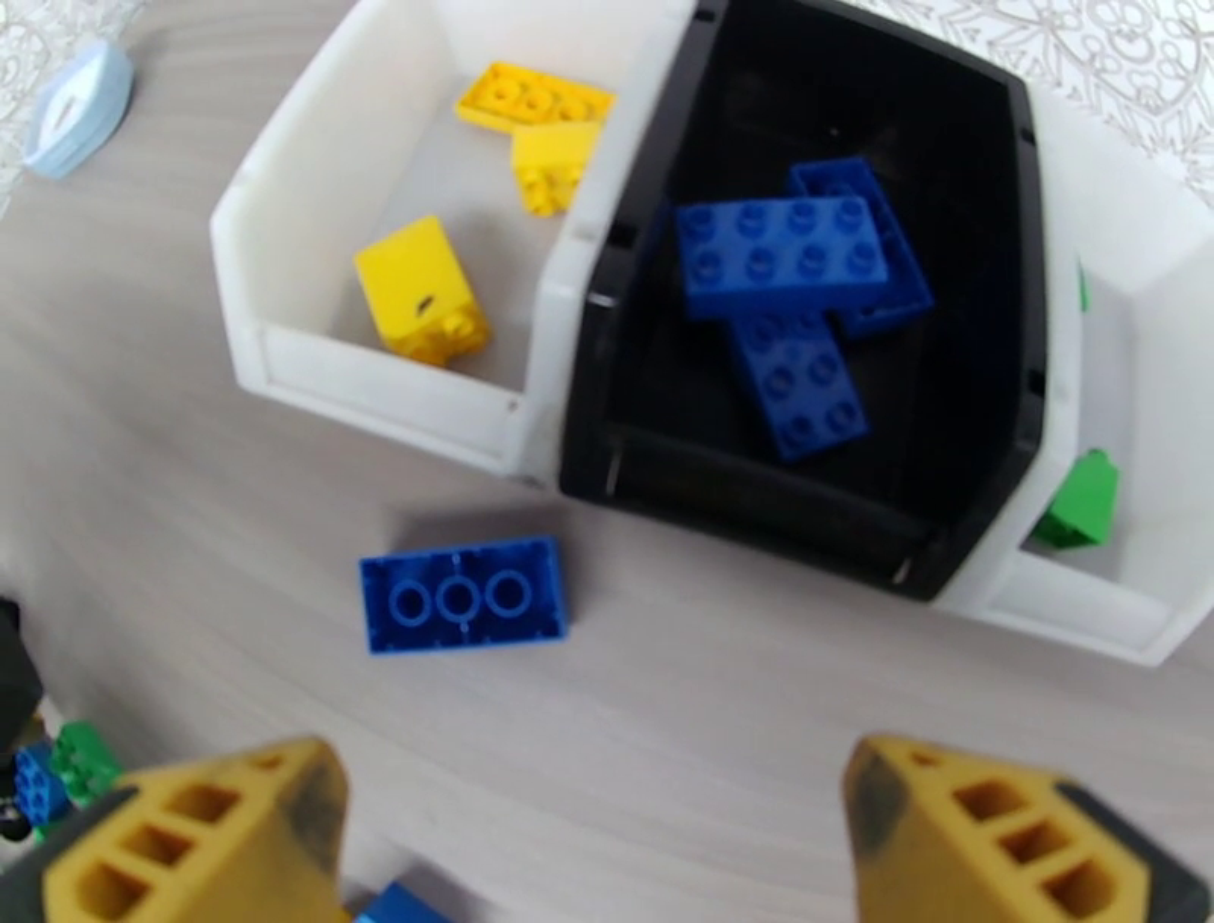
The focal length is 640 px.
[request] Does the blue brick @ 474,594 measure less than 1.4cm in width? Reply YES or NO.
[reply] NO
[request] can you tell me if the small yellow lego @ 427,315 is down or up from the green lego @ 1076,521 in the picture?
[reply] up
[request] To get the yellow studded plastic brick @ 512,97 onto the green lego @ 1076,521, is the required image direction down or up?
[reply] down
[request] In the wrist camera image, does the green lego @ 1076,521 need to be moved right or left to be at the blue brick @ 474,594?
[reply] left
[request] Given that the yellow studded plastic brick @ 512,97 won't move, must the green lego @ 1076,521 go left or right to reach it?
[reply] left
[request] Image-space vertical direction needed to move the blue brick @ 474,594 onto the yellow studded plastic brick @ 512,97: up or down?
[reply] up
[request] To bring the small yellow lego @ 427,315 to the green lego @ 1076,521, is the motion to the right or to the left in the image?
[reply] right
